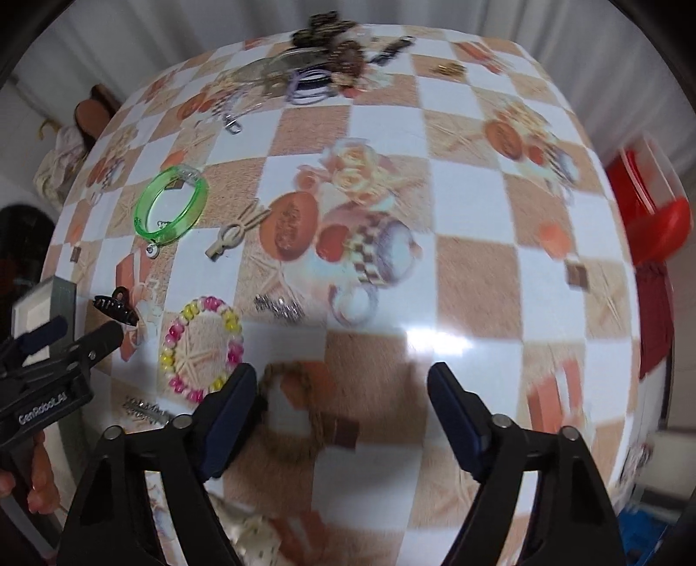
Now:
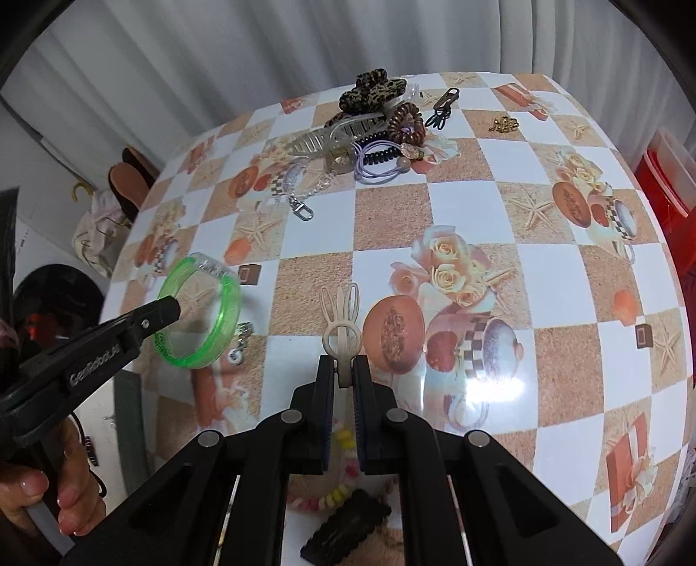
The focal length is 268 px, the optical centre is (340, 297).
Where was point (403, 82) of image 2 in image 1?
[353, 23]
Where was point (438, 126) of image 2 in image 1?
[381, 64]
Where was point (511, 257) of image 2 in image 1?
[421, 168]
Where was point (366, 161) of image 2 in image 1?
[299, 87]
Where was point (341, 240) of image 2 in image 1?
[259, 148]
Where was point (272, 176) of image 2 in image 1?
[216, 100]
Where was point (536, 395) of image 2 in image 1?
[435, 302]
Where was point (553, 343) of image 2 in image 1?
[458, 252]
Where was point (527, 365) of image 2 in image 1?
[425, 269]
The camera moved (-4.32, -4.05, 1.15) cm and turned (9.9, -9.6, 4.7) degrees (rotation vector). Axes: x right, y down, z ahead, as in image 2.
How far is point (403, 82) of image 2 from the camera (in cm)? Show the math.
Same point in image 1: (353, 23)
Lens distortion: too large to triangulate
Depth by eye: about 20.6 cm
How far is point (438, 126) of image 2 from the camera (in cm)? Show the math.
Same point in image 1: (381, 64)
Lens distortion: too large to triangulate
Depth by eye: about 23.7 cm
